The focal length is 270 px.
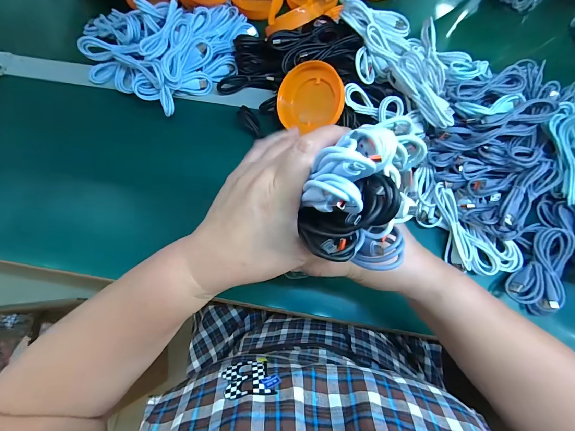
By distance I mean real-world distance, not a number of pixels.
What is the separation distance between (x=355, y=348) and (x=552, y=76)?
0.676 metres

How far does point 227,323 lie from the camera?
0.492 meters

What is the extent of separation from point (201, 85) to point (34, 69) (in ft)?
1.146

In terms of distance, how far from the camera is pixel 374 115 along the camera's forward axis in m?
0.396

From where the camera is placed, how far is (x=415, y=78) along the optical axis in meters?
0.371

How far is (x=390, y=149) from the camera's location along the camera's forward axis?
17.1cm

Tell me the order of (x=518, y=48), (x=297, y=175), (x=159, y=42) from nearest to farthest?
(x=297, y=175)
(x=159, y=42)
(x=518, y=48)

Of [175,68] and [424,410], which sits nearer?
[424,410]

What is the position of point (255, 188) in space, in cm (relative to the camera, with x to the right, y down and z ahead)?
(-2.2, -1.8, 18.9)

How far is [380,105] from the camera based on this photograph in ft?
1.289

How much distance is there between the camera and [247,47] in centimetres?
43.7

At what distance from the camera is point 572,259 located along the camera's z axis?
1.214 ft

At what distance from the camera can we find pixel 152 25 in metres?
0.411

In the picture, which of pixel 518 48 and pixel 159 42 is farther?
pixel 518 48

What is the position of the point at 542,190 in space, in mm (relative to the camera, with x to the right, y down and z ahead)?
(348, -35, 375)

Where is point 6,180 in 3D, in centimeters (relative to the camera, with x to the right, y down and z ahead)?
(-52.7, -6.5, 51.4)

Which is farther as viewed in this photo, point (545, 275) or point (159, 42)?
point (159, 42)

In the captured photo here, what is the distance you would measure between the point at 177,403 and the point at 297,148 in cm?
22.0

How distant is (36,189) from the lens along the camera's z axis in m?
0.572

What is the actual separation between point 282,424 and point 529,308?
1.207ft

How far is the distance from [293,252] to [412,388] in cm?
15.9

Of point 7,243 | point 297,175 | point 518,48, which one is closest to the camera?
point 297,175

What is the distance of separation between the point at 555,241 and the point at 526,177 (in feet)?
0.293
